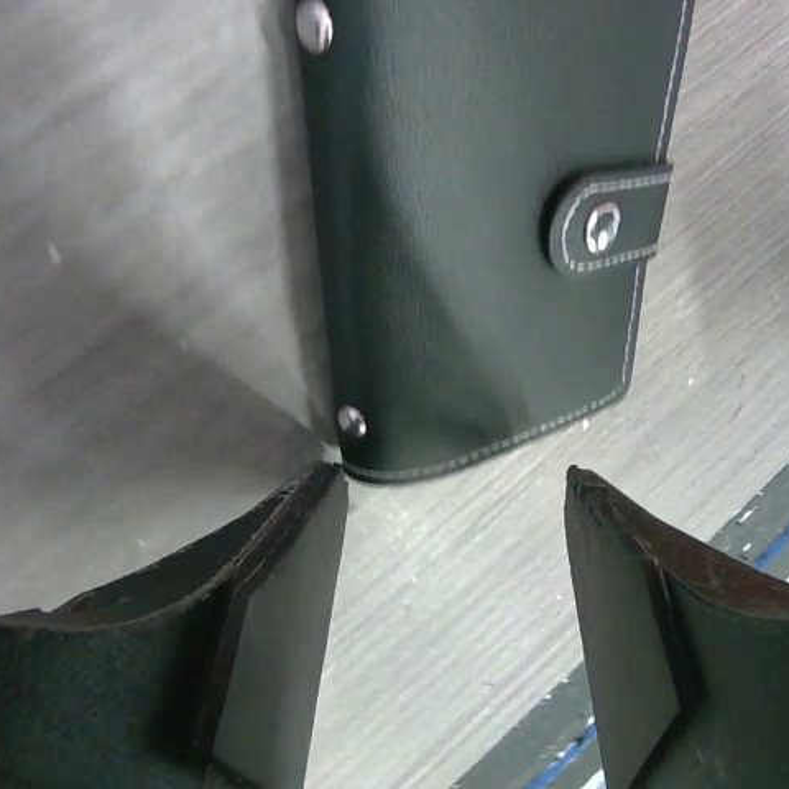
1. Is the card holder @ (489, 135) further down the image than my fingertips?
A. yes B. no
B
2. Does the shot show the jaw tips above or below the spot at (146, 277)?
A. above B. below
B
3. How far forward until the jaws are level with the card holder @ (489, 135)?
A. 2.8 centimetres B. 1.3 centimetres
A
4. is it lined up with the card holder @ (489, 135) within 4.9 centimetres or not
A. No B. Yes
A
